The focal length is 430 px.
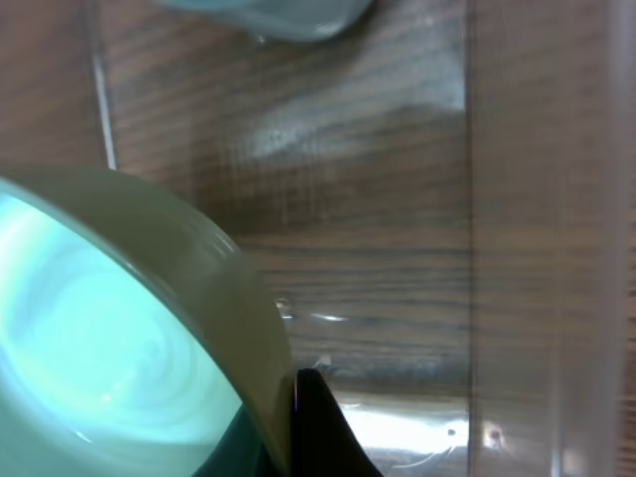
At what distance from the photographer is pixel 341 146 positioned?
17.5cm

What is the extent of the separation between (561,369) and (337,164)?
0.388ft

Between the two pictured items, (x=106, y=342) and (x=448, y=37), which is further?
(x=448, y=37)

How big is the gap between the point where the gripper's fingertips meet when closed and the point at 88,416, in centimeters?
7.1

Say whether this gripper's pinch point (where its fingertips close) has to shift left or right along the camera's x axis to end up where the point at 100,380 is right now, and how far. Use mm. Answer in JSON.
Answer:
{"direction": "left", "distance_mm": 57}

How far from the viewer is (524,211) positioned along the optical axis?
16.5cm

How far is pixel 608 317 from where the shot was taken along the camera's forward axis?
166 millimetres

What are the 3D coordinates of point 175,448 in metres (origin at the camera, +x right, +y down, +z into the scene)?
(-0.042, 0.062, 0.124)

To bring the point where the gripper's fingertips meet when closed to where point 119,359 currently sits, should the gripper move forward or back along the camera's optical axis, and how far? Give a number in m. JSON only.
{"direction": "forward", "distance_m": 0.027}

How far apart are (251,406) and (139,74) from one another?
17.3cm

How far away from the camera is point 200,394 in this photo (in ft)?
0.395

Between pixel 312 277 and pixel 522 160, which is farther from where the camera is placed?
pixel 312 277

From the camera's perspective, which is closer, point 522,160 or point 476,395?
point 522,160

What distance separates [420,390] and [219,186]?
0.410 ft

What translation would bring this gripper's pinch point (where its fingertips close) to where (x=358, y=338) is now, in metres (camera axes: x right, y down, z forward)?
(0.025, 0.009, 0.095)

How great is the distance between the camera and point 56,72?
199 mm

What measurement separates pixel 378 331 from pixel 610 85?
12.2 centimetres

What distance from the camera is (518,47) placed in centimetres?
15.5

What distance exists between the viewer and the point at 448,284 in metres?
0.176

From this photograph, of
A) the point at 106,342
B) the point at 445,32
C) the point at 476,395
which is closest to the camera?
the point at 106,342

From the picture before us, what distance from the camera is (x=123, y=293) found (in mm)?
117

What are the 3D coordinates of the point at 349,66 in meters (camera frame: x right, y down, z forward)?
(0.012, -0.067, 0.168)

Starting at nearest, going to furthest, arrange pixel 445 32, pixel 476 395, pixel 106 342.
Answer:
1. pixel 106 342
2. pixel 445 32
3. pixel 476 395

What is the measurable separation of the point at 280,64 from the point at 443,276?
0.355ft

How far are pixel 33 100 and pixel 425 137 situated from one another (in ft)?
0.625

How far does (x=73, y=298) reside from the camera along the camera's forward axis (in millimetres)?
119

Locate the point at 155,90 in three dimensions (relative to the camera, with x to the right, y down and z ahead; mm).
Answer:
(-74, -67, 189)
